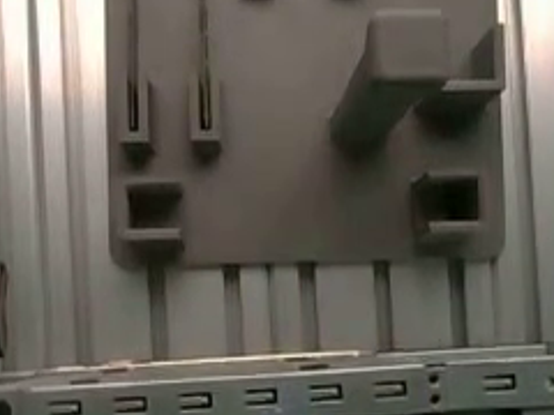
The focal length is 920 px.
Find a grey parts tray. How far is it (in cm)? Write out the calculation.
Position in the image: (305, 35)
Opposite edges: (107, 58), (501, 49)
Size in pixels = sqrt((501 - 107)^2 + (58 - 49)^2) = 394 px
Actual size: about 20.1 cm
Depth = focal length * actual size / size in pixels = 920 * 20.1 / 394 = 46.9 cm
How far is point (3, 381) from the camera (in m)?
0.36
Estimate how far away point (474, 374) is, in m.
0.31
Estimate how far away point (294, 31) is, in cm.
48.0
